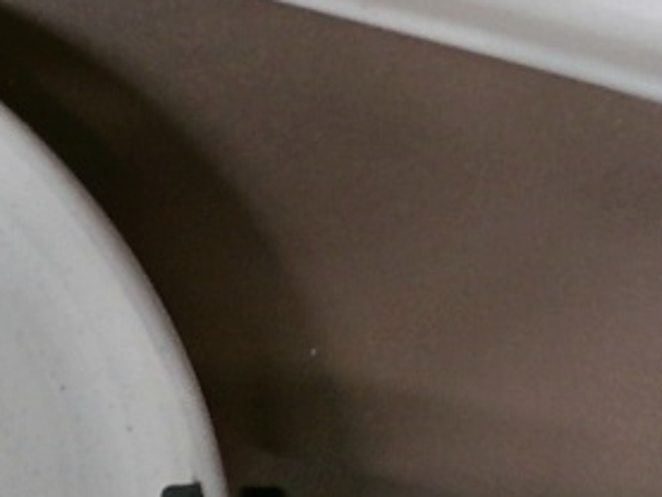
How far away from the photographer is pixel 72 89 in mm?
154

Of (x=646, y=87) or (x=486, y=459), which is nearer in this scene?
(x=646, y=87)

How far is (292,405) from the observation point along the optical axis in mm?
165

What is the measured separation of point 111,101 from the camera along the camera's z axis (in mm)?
153

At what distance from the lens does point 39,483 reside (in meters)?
0.18

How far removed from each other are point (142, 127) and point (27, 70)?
23 mm

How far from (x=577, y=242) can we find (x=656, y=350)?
0.02m

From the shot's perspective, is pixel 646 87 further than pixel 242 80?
No

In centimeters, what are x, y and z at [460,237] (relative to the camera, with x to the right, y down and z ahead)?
(2.0, -0.2, 15.0)

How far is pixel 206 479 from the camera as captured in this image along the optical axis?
15.1 cm

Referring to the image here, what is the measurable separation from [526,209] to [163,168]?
2.37 inches

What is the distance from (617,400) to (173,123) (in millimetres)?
86

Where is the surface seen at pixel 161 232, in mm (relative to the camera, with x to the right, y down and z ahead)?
(-30, -3, 160)

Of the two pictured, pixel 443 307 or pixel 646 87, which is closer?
pixel 646 87

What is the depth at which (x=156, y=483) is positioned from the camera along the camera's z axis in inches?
6.64

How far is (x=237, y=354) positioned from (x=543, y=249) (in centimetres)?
5.6

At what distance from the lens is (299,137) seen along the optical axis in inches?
5.88

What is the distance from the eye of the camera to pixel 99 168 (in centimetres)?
15.8

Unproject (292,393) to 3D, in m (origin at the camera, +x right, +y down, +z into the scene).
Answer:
(-0.007, 0.025, 0.164)

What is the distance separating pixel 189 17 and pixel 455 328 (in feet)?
0.22

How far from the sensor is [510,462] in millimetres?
161
